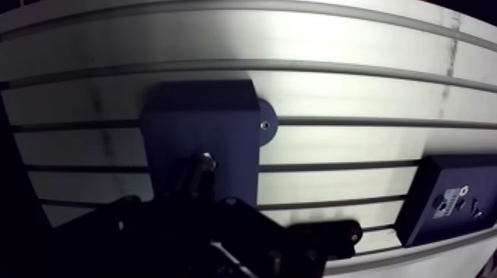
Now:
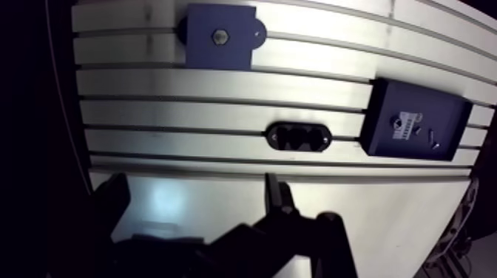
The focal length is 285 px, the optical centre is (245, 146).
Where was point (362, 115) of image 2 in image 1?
[401, 201]
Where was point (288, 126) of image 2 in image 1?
[307, 228]
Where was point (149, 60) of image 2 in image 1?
[111, 164]
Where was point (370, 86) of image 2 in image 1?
[415, 168]
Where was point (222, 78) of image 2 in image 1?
hidden
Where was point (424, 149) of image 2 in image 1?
[465, 219]
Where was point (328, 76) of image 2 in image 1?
[362, 163]
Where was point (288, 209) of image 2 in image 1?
moved
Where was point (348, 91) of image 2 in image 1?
[387, 178]
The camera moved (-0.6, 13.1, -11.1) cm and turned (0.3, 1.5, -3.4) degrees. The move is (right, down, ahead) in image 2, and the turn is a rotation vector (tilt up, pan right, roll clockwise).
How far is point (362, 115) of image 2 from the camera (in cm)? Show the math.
Same point in image 1: (401, 201)
Lens distortion: too large to triangulate
Depth by eye: about 42.6 cm
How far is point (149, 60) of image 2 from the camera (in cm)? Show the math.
Same point in image 1: (111, 164)
Lens distortion: too large to triangulate
Depth by eye: about 36.8 cm
